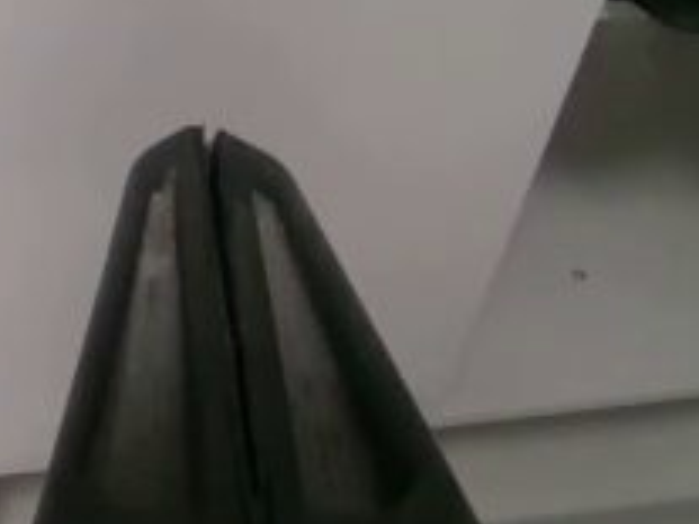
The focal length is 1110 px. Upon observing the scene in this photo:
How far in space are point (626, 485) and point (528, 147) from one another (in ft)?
1.012

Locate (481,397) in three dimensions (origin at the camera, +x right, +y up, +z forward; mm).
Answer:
(54, -57, 498)

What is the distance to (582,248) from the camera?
1.826 ft

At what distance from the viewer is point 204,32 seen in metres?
0.288

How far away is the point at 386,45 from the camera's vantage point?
31.2cm

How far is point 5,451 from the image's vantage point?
40.9 centimetres

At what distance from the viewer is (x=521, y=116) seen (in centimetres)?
35.2

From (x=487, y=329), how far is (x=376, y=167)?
0.186m

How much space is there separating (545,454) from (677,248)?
0.427ft

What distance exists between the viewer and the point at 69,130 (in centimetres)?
29.9

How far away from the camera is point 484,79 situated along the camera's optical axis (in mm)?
334

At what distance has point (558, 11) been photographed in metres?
0.324

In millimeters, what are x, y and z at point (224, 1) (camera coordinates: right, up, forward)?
(-32, 67, 283)

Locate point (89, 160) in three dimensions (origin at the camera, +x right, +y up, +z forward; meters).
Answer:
(-0.075, 0.029, 0.310)

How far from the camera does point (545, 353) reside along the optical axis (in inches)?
20.48

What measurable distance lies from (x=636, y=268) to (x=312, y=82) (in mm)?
283
